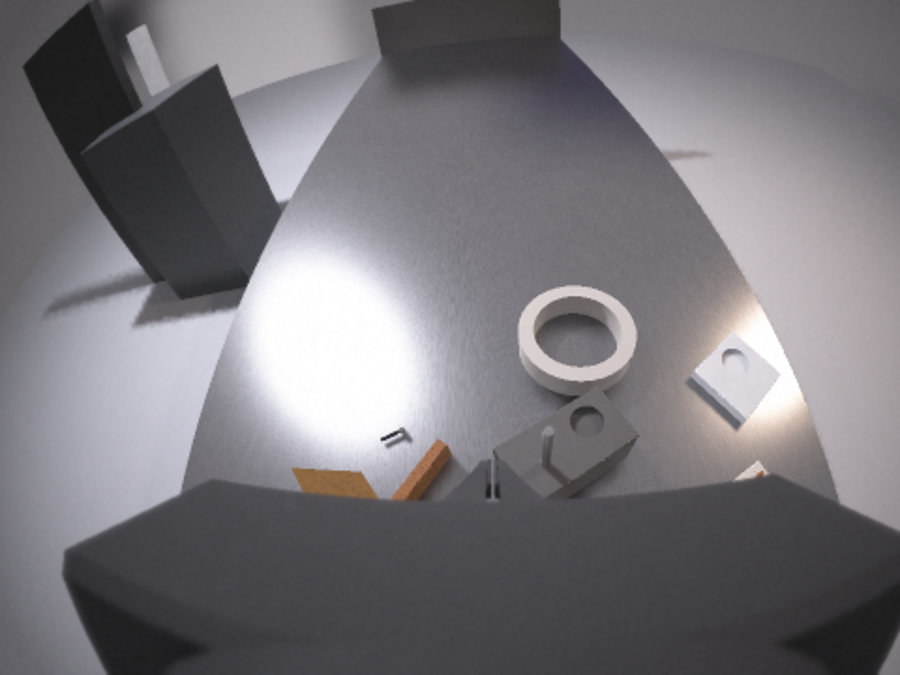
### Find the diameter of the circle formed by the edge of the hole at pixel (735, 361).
about 2.9cm

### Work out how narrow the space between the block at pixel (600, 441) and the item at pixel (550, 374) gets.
about 1.6cm

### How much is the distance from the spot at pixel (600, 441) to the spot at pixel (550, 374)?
about 7.6cm

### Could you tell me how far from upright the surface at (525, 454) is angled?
about 90 degrees

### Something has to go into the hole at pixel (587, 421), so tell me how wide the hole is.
about 2.4cm

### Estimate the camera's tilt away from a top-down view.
about 38 degrees

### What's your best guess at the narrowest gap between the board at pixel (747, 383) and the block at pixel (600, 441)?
about 9.6cm

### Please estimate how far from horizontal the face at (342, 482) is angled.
about 62 degrees

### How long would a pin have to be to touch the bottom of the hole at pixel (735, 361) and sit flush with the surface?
about 0.5cm

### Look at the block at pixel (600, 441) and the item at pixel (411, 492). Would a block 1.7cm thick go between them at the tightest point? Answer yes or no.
yes

